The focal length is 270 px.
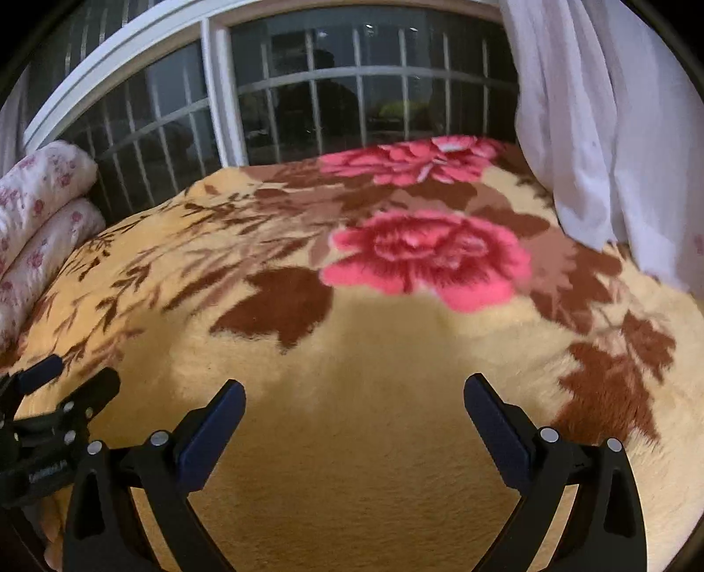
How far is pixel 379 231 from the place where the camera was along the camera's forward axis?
0.890ft

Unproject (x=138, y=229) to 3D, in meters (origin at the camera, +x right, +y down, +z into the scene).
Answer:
(-0.423, -0.148, 0.387)

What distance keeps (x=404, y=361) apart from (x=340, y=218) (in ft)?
0.673

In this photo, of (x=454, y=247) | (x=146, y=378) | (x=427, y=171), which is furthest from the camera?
(x=427, y=171)

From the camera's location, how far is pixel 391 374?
0.154 metres

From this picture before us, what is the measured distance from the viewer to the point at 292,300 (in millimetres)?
212

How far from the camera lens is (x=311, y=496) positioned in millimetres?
98

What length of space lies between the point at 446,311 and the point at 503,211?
216 millimetres

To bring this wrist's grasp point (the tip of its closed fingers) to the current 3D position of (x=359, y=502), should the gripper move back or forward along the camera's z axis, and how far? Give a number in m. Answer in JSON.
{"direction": "back", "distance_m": 0.036}

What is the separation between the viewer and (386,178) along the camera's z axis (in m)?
0.396

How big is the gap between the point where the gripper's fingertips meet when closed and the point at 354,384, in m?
0.022

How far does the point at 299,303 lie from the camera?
0.686 ft

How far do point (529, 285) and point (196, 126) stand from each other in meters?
0.782

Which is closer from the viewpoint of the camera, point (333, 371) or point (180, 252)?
point (333, 371)

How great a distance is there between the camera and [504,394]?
12.6cm

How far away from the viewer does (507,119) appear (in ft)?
1.686

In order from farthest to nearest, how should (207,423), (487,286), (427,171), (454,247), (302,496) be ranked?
(427,171) > (454,247) > (487,286) > (302,496) > (207,423)

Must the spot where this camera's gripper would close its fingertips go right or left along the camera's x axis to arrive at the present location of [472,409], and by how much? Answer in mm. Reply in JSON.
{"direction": "right", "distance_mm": 46}

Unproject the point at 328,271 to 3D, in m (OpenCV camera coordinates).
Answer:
(-0.023, -0.029, 0.233)

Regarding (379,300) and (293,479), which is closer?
(293,479)

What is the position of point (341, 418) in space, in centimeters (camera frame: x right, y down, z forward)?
(-0.7, 5.8, 13.1)

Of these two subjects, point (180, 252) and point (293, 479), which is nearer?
point (293, 479)

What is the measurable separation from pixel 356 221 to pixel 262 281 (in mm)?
130

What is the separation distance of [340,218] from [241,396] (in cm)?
24.8

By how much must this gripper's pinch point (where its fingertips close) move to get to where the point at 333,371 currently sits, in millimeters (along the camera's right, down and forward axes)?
(-14, 3, 30)

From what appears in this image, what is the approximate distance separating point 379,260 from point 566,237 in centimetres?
25.2

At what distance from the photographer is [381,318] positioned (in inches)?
7.52
